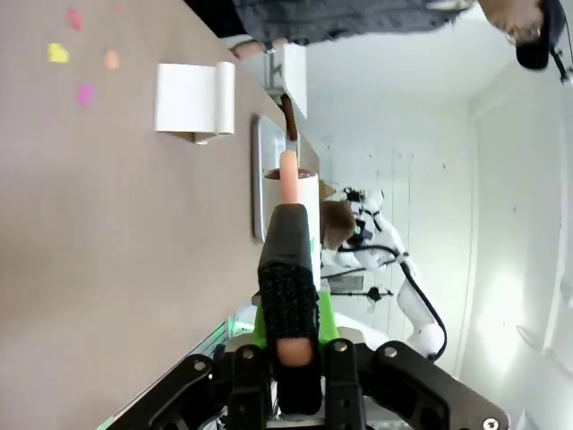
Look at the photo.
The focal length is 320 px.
Q1. Distance between the spot at (x=182, y=314) and the spot at (x=315, y=137) please
(Unit: metres)
A1. 3.96

Q2. How do the spot at (x=315, y=137) and the spot at (x=531, y=322) compare, which is closer to the camera?
A2. spot at (x=531, y=322)

Q3. Estimate the extra distance from the camera to the spot at (x=388, y=124) compared with the spot at (x=182, y=314). (Unit: metres)
A3. 3.31

Q4. Could you estimate how far the spot at (x=536, y=371) is from the camera (metres)?
A4. 1.88

Q5. Quick one: how much further out is the spot at (x=264, y=153) than the spot at (x=303, y=312) (metres)?
A5. 0.83

